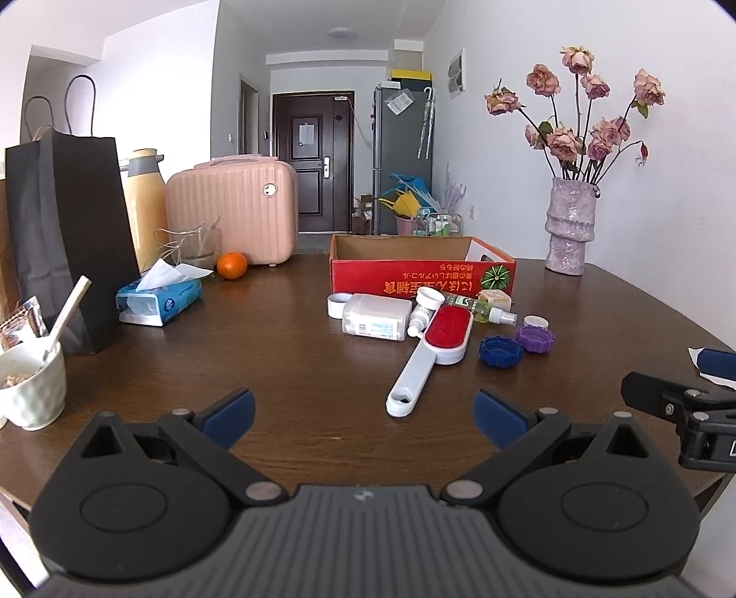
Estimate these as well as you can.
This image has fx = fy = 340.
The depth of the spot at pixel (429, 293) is 48.9 cm.
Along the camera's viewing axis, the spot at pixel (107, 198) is 44.1 cm out.
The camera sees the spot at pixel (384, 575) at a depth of 3.9 cm.
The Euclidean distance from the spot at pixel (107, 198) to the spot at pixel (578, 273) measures 103.8 cm.
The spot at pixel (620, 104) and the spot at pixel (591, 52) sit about 25.1 cm from each other.
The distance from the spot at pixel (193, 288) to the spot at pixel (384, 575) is 59.0 cm.
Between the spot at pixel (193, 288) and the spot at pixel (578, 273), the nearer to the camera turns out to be the spot at pixel (193, 288).
